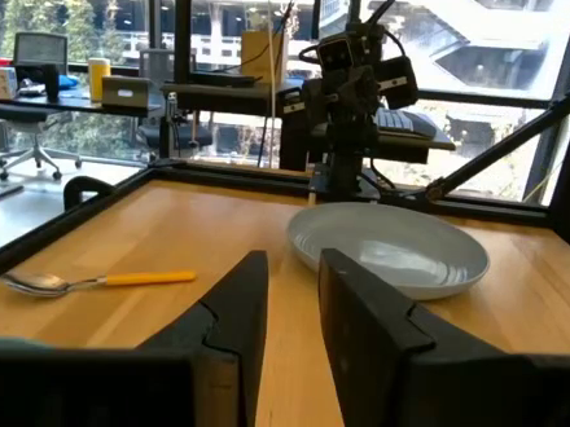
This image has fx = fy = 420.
(1) How far should I advance the hand so its fingertips are level with the orange-handled metal spoon at (43, 285), in millimetres?
Solution: approximately 270mm
(2) Horizontally speaking, is the orange-handled metal spoon at (43, 285) right of the tool tip?
Solution: no
(3) Please report the up or down distance, in the wrist camera image, between the gripper's pointing line and the orange-handled metal spoon at (43, 285). (Unit: millimetres)
Solution: 171mm down
